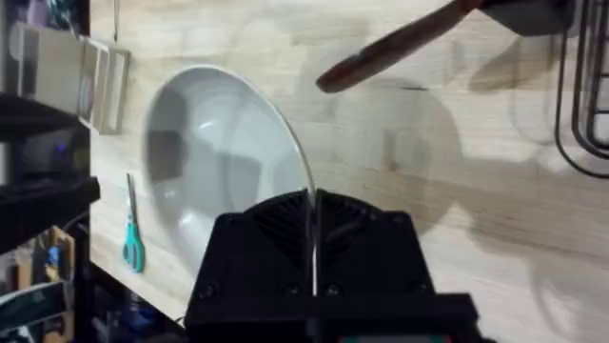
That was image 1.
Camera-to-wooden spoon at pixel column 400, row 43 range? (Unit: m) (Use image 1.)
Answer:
approx. 0.143 metres
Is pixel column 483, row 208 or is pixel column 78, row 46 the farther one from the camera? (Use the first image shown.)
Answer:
pixel column 78, row 46
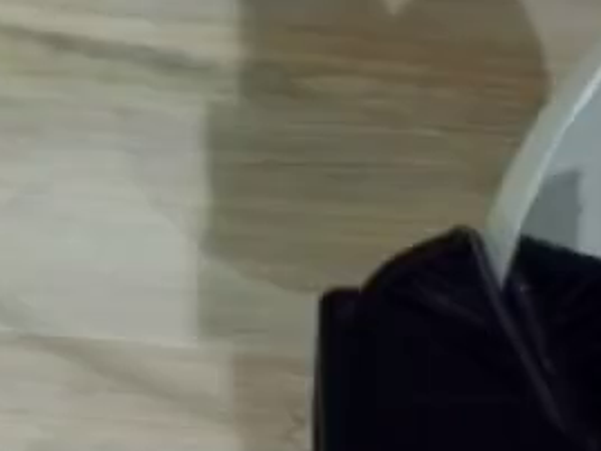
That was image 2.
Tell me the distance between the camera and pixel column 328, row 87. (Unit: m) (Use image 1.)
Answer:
approx. 0.164 metres
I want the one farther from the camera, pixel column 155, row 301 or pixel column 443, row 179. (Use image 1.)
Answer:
pixel column 155, row 301
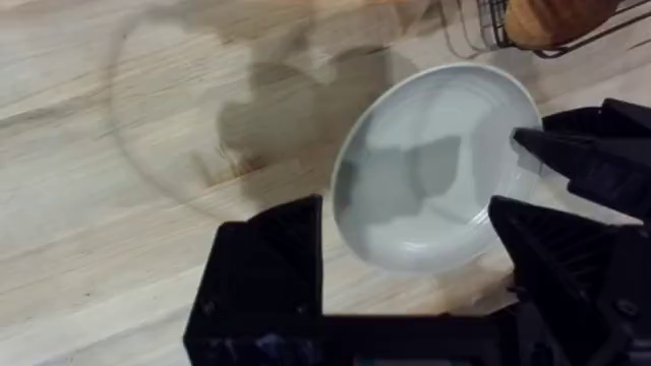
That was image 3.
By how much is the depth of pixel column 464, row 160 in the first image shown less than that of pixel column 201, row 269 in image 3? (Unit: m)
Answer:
0.130 metres
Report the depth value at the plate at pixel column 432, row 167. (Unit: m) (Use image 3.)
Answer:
approx. 0.293 metres
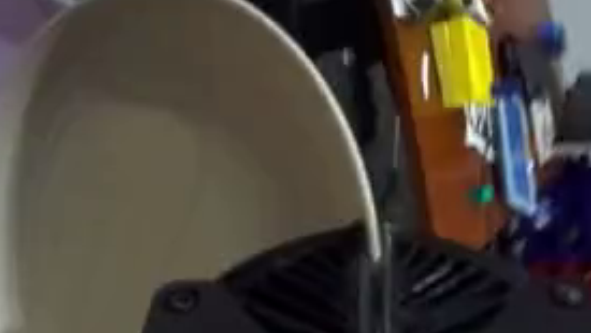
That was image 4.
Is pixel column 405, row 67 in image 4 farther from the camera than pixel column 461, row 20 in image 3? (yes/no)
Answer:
yes
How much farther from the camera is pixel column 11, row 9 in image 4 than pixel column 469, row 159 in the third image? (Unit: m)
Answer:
0.089 metres
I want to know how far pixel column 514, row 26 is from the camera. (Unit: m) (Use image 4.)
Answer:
approx. 2.379 metres
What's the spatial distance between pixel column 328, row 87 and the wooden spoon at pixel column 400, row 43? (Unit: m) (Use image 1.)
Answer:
approx. 0.038 metres
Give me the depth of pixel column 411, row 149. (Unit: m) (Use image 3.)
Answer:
approx. 0.279 metres
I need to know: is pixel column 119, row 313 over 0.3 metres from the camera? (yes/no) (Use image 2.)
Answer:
yes
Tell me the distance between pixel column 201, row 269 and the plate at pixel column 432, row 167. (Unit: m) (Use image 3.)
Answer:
approx. 0.322 metres
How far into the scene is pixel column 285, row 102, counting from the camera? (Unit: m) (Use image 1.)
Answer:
approx. 0.472 metres
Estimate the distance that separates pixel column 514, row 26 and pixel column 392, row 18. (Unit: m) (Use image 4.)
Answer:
approx. 1.029 metres
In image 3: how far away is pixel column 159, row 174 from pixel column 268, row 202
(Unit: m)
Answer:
approx. 0.131 metres
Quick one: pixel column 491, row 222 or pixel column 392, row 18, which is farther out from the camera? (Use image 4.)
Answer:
pixel column 491, row 222
